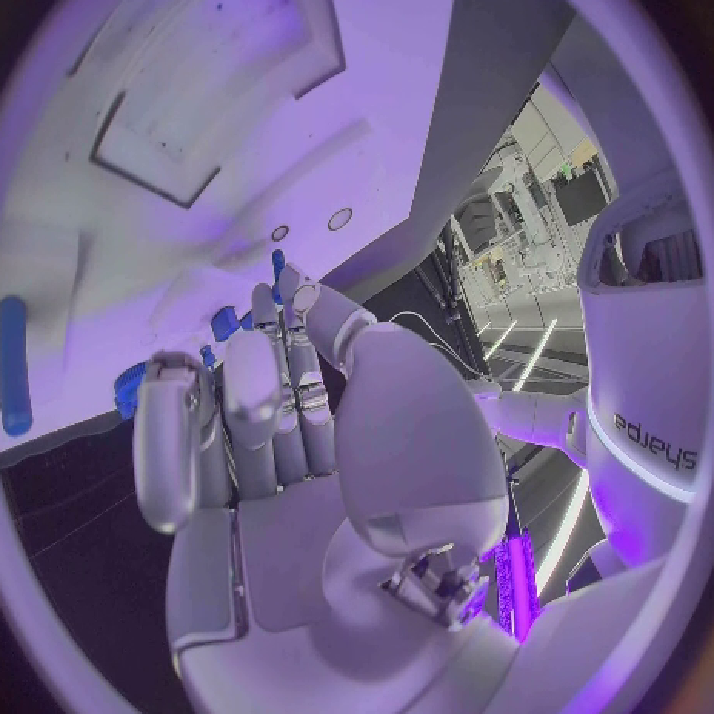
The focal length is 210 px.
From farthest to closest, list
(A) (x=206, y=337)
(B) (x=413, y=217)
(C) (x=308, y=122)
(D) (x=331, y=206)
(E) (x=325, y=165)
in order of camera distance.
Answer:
(B) (x=413, y=217) → (A) (x=206, y=337) → (D) (x=331, y=206) → (E) (x=325, y=165) → (C) (x=308, y=122)

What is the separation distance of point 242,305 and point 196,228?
0.326 ft

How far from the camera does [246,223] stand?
98mm

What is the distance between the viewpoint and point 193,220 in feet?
0.235

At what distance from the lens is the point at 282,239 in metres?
0.130

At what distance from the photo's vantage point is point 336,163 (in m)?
0.099

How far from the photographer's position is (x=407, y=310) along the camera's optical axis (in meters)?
0.682

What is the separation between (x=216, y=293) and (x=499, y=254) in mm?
3946

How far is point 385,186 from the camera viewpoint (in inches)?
5.91

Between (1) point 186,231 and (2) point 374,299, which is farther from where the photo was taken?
(2) point 374,299

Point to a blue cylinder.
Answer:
(13, 363)

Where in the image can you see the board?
(214, 139)

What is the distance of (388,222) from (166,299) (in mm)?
222

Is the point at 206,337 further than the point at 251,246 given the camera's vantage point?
Yes

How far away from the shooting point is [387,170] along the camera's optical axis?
5.11 inches

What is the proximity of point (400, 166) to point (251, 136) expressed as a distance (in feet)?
0.394

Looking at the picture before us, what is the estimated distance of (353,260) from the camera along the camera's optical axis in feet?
0.868

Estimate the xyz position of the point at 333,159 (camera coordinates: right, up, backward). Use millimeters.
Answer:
(-12, 87, -94)

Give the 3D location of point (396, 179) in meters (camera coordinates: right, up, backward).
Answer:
(0.034, 0.119, -0.149)
